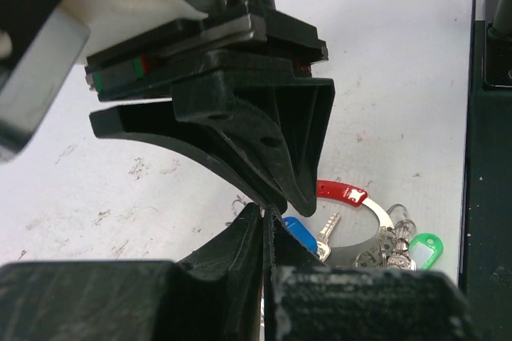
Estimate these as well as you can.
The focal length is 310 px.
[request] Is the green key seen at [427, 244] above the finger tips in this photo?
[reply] No.
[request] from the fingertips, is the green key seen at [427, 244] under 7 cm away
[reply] No.
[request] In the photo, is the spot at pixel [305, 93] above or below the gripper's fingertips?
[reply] Above.
